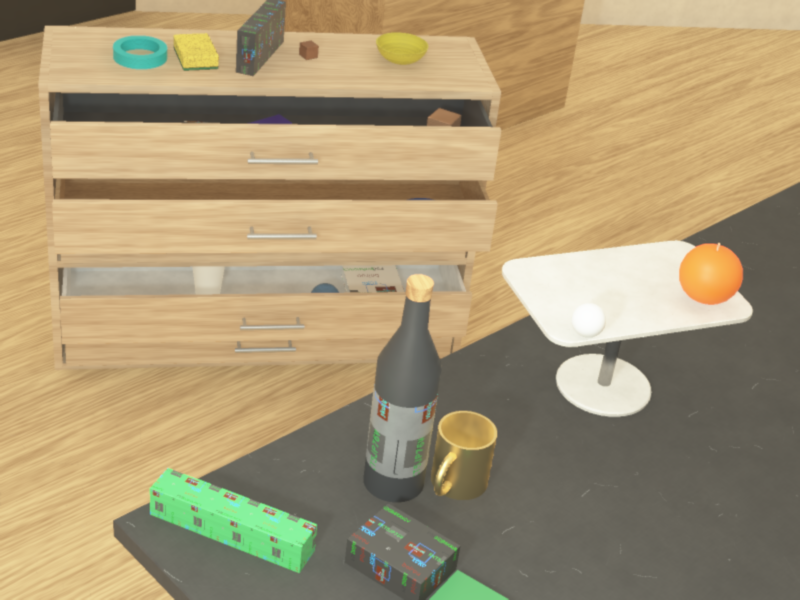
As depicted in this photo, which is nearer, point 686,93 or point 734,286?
point 734,286

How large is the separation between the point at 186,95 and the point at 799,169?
2094mm

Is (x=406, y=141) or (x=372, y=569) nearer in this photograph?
(x=372, y=569)

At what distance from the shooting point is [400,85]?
8.758ft

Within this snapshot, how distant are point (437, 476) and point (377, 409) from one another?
0.362 ft

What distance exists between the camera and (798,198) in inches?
93.51

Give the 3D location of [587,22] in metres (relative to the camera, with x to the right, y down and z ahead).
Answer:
(0.670, -0.991, 4.788)

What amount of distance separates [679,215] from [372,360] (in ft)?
3.79

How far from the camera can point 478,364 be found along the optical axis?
74.07 inches

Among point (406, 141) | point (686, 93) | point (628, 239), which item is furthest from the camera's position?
point (686, 93)

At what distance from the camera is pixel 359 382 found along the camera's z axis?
297.9cm

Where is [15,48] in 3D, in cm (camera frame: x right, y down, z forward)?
(-119.5, -78.2, 416.4)

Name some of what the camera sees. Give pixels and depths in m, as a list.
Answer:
- bottle (404, 402): 1.546 m

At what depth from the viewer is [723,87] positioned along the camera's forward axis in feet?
14.65

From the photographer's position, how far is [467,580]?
1.53 m

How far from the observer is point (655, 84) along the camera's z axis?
4429mm

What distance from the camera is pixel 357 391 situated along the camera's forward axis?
2.95m

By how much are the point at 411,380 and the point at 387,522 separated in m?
0.17
